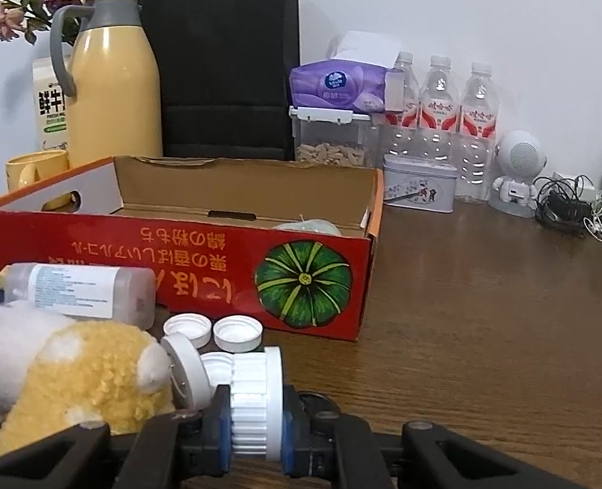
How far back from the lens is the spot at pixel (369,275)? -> 251 mm.
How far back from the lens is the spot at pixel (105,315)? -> 211 mm.
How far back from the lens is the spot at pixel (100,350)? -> 151 mm.
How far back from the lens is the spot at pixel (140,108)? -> 531 mm.
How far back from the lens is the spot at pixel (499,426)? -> 199 mm.
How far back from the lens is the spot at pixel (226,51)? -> 590 mm.
